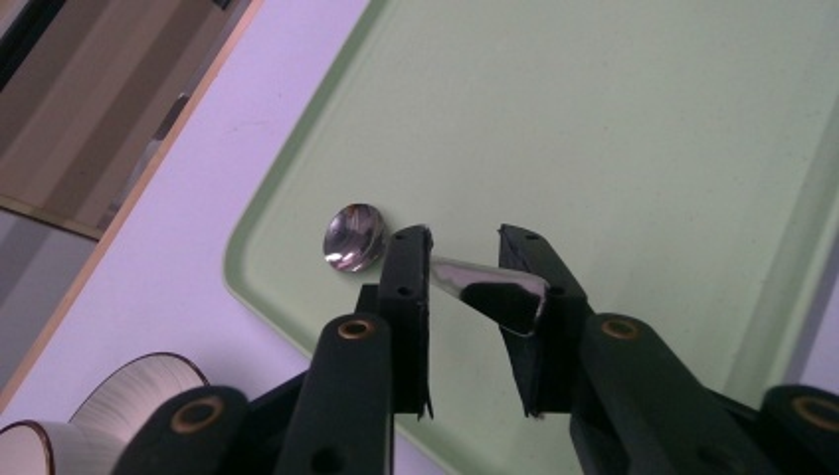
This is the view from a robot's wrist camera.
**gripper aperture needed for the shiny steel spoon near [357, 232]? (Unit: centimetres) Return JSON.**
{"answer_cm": 3.5}

